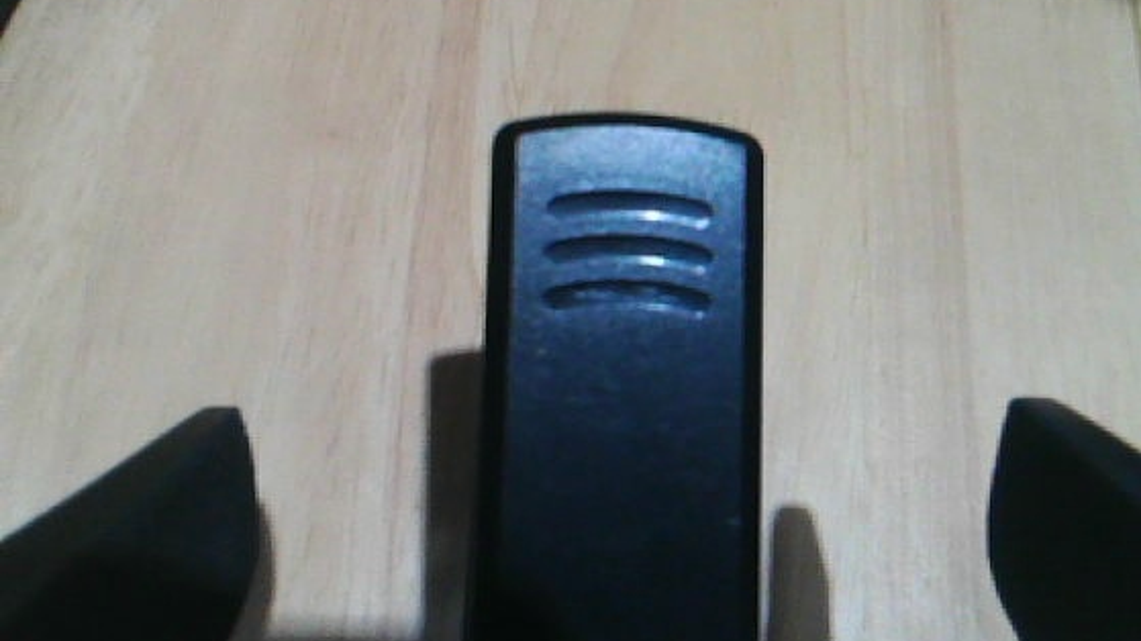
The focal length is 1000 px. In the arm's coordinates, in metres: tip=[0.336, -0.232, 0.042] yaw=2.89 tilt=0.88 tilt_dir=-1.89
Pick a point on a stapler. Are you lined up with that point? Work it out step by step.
Stapler: at (625, 429)
Spot straight below the gripper: (628, 474)
Error right in the image ≈ -0.001 m
Error up in the image ≈ 0.002 m
Image right, in the arm's axes = (cos(yaw), sin(yaw)) = (cos(2.89), sin(2.89)) = (-0.969, 0.249)
Image up, in the arm's axes = (-sin(yaw), cos(yaw)) = (-0.249, -0.969)
Move = error right × image right + error up × image up = -0.001 × (-0.969, 0.249) + 0.002 × (-0.249, -0.969) = (0.000, -0.002) m
Goal = tip + move = (0.336, -0.232) + (0.000, -0.002) = (0.336, -0.234) m
Length of the move = √(0.000² + (-0.002)²) = 0.002 m
Lined up (within 0.02 m)? 0.002 < 0.02, so yes
